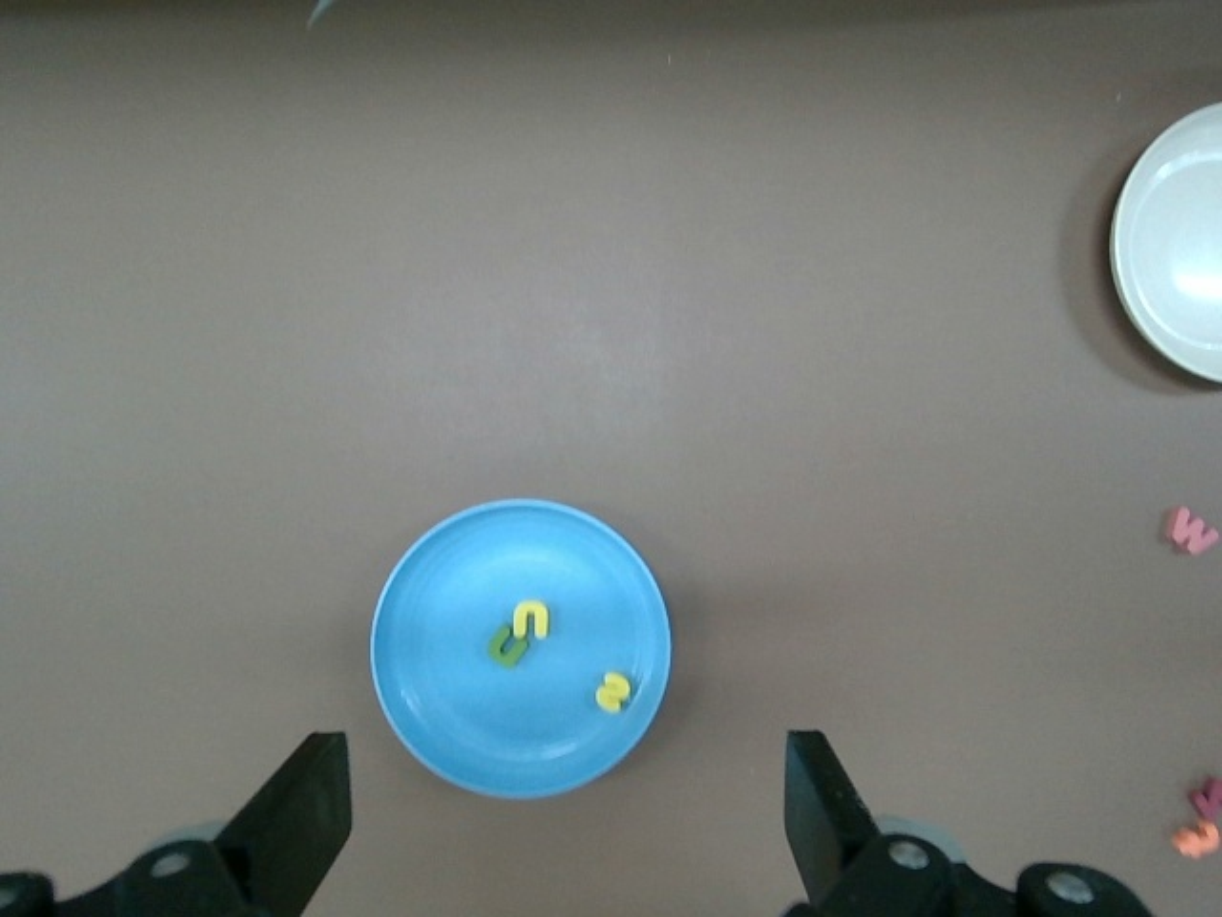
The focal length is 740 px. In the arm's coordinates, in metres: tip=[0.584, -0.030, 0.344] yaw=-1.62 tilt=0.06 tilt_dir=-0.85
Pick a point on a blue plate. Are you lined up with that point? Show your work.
Blue plate: pixel (524, 730)
Spot straight below the gripper: (581, 535)
Error right in the image ≈ -0.043 m
Error up in the image ≈ -0.134 m
Image right, in the arm's axes = (cos(yaw), sin(yaw)) = (cos(-1.62), sin(-1.62)) = (-0.049, -0.999)
Image up, in the arm's axes = (-sin(yaw), cos(yaw)) = (0.999, -0.049)
Move = error right × image right + error up × image up = -0.043 × (-0.049, -0.999) + (-0.134) × (0.999, -0.049) = (-0.132, 0.050) m
New position = tip + move = (0.584, -0.030) + (-0.132, 0.050) = (0.452, 0.020) m
Distance to move = √((-0.132)² + 0.050²) = 0.141 m
Lined up (within 0.02 m)? 0.141 ≥ 0.02, so no
